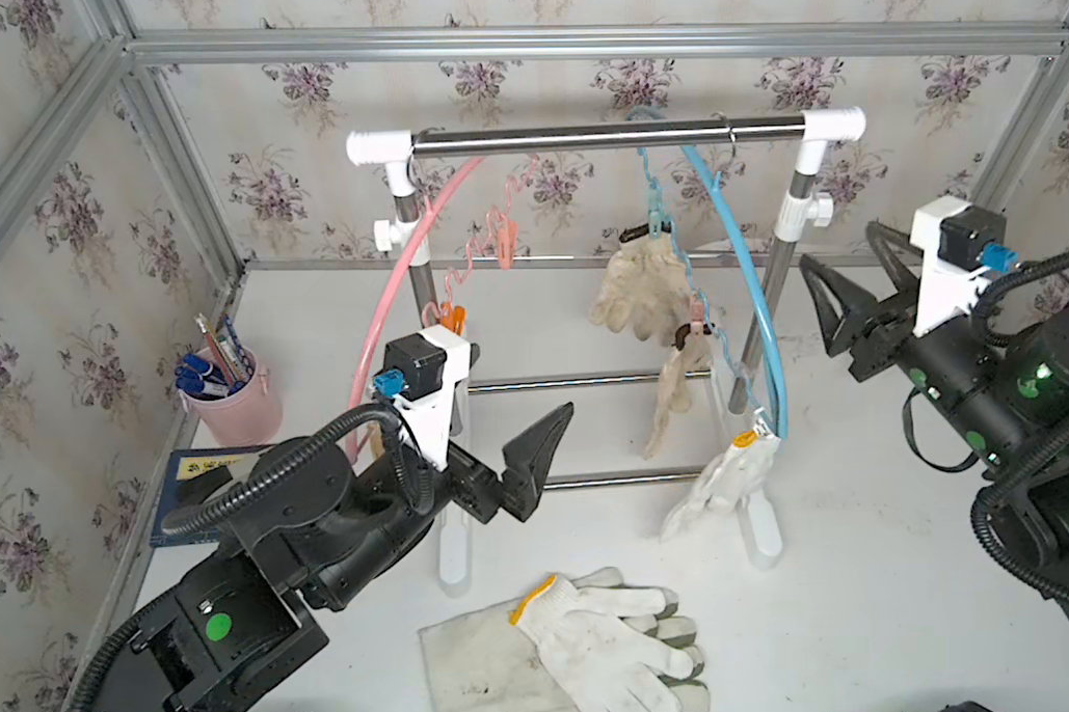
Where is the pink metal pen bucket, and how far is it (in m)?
(257, 399), 0.937 m
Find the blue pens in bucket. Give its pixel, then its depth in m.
(222, 370), 0.978 m
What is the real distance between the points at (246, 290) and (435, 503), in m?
0.842
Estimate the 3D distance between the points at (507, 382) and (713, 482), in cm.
37.2
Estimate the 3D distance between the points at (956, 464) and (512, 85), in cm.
75.5
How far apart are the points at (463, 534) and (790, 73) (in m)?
0.749
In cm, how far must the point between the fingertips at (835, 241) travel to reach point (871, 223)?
3.2
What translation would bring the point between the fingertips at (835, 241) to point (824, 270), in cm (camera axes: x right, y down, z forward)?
-2.1, 2.6, -3.5
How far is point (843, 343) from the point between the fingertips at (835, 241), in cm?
9.3
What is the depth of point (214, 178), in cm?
114.7
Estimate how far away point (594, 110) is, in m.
1.099
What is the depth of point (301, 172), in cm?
115.2
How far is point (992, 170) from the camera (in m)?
1.137
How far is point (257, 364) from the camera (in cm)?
96.5
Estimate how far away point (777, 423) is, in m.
0.696
